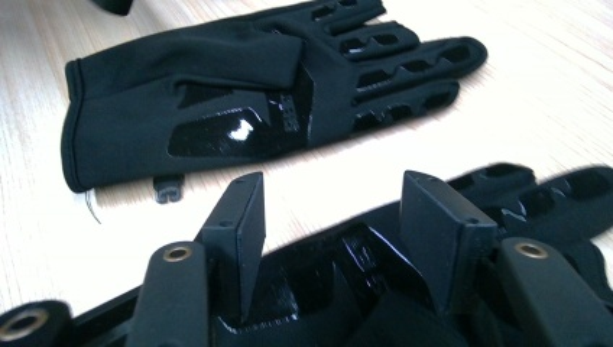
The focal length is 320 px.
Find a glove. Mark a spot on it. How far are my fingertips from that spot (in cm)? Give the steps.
Where the fingertips would meet: at (330, 191), depth ~ 11.2 cm
Glove: at (234, 90), depth ~ 16.2 cm
Forward = object depth - fingertip depth = 16.2 - 11.2 = 5.0 cm
Right of the fingertips ~ -4.5 cm
Down from the fingertips ~ -4.9 cm
Distance = sqrt(forward**2 + right**2 + down**2) = sqrt(5.0**2 + (-4.5)**2 + (-4.9)**2) = 8.3 cm
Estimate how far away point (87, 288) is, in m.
0.131
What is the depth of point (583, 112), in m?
0.162
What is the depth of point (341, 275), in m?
0.117
